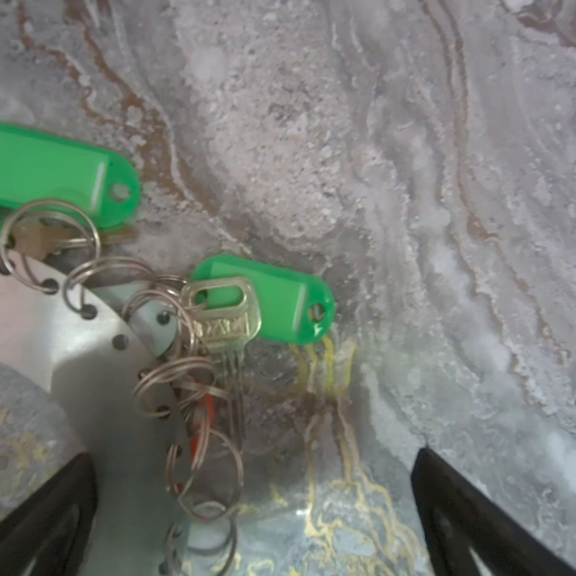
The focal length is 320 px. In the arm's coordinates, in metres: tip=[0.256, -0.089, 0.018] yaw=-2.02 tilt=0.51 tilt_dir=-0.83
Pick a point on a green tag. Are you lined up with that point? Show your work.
Green tag: pixel (278, 304)
Where the gripper would land: (245, 448)
Gap right in the image ≈ 0.009 m
Gap up in the image ≈ 0.044 m
Image right, in the arm's axes = (cos(yaw), sin(yaw)) = (cos(-2.02), sin(-2.02)) = (-0.434, -0.901)
Image up, in the arm's axes = (-sin(yaw), cos(yaw)) = (0.901, -0.434)
Move = gap right × image right + gap up × image up = 0.009 × (-0.434, -0.901) + 0.044 × (0.901, -0.434) = (0.036, -0.027) m
Goal = tip + move = (0.256, -0.089) + (0.036, -0.027) = (0.292, -0.116) m
Distance to move = √(0.036² + (-0.027)²) = 0.045 m
Lined up (within 0.02 m)? 0.045 ≥ 0.02, so no
